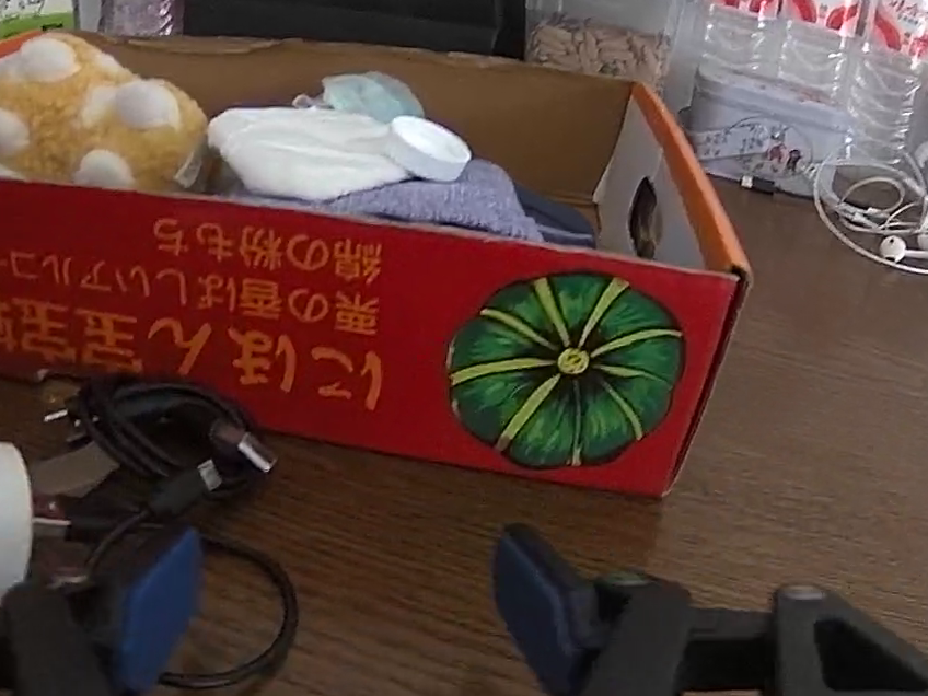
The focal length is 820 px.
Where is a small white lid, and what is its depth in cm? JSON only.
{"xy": [422, 148], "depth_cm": 26.7}
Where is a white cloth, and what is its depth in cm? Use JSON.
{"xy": [289, 152], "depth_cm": 25.5}
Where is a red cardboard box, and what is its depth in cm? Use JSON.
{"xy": [416, 340], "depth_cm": 20.2}
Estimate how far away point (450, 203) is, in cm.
23.9
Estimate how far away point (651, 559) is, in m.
0.195
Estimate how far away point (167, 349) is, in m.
0.222
